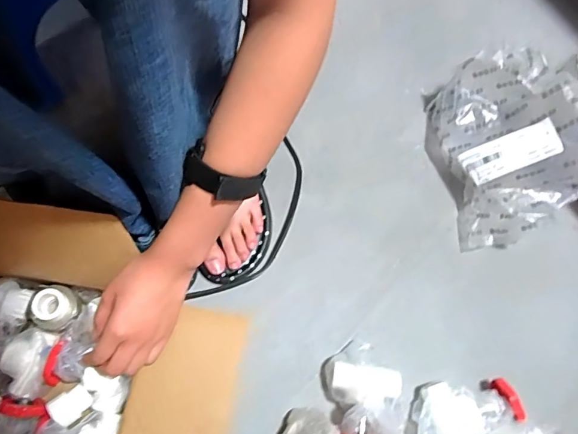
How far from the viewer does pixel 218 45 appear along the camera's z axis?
0.309 metres

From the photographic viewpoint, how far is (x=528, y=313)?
53.3 centimetres

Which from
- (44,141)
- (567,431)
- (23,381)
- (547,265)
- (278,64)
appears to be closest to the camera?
(44,141)

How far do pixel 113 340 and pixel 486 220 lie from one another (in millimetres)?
433

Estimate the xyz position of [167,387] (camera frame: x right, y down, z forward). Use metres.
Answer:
(-0.122, 0.170, 0.422)

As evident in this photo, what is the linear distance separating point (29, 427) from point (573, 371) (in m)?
0.592

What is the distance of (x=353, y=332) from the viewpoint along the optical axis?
50.7 centimetres

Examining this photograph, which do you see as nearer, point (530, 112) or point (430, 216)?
point (530, 112)

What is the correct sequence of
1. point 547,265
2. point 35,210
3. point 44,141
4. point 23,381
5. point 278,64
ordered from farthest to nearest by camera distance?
1. point 547,265
2. point 23,381
3. point 35,210
4. point 278,64
5. point 44,141

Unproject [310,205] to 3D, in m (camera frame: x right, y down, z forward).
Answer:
(0.025, -0.013, 0.551)

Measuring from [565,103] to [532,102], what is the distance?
3.0cm

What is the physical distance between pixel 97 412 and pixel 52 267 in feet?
0.510

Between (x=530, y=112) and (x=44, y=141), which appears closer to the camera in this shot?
(x=44, y=141)

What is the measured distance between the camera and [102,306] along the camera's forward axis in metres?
0.409

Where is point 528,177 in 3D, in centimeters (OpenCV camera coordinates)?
(25.3, -4.0, 49.7)

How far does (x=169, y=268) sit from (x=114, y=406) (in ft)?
0.556

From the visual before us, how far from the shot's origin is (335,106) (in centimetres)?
61.0

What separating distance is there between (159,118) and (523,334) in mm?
471

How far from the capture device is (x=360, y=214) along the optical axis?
1.822 ft

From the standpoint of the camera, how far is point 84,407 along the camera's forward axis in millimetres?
443

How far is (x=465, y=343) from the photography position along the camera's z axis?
51.2 centimetres

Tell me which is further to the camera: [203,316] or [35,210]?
[203,316]

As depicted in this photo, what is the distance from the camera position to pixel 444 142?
0.548 meters
